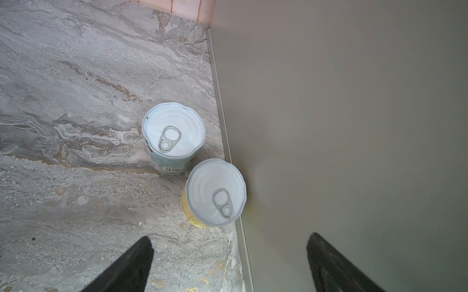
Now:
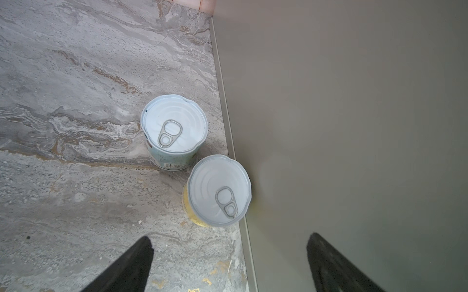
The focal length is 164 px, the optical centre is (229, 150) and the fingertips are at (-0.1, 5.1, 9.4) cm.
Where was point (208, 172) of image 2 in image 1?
[206, 175]
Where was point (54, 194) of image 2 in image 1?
[58, 197]
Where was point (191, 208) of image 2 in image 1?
[189, 210]
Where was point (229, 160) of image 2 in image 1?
[225, 163]
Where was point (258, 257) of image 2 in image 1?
[254, 257]
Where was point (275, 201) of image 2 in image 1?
[268, 202]
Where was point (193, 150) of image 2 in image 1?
[192, 154]
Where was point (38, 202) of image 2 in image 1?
[43, 204]
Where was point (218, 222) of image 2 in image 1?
[215, 222]
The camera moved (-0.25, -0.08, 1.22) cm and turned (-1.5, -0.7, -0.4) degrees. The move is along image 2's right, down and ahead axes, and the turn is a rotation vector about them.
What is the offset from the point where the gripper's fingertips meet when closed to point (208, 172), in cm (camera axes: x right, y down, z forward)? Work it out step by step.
Same point in image 1: (206, 175)
Lens distortion: small
Without the rotation = (206, 175) rotated by (1.5, 0.7, 0.4) degrees = (208, 170)
Parallax in y = 170 − 172 = -2 px, too small to triangulate
Depth ≈ 18.6 cm
Right of the camera ≈ -2.3 cm
Down from the camera ≈ 2.3 cm
From the fingertips = (right, down, depth) − fingertips = (-2.3, 2.3, 18.6) − (-0.1, 5.1, 9.4) = (-2.2, -2.8, 9.2) cm
Between the fingers? no
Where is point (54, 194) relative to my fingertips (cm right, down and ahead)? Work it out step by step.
Same point in image 1: (58, 197)
Lens distortion: small
Without the rotation = (58, 197) rotated by (1.5, 0.7, 0.4) degrees = (63, 191)
Parallax in x = 63 − 54 = 9 px, too small to triangulate
Depth ≈ 18.0 cm
Right of the camera ≈ -19.2 cm
Down from the camera ≈ 4.5 cm
From the fingertips = (right, down, depth) − fingertips = (-19.2, 4.5, 18.0) − (-0.1, 5.1, 9.4) = (-19.1, -0.6, 8.6) cm
Between the fingers? no
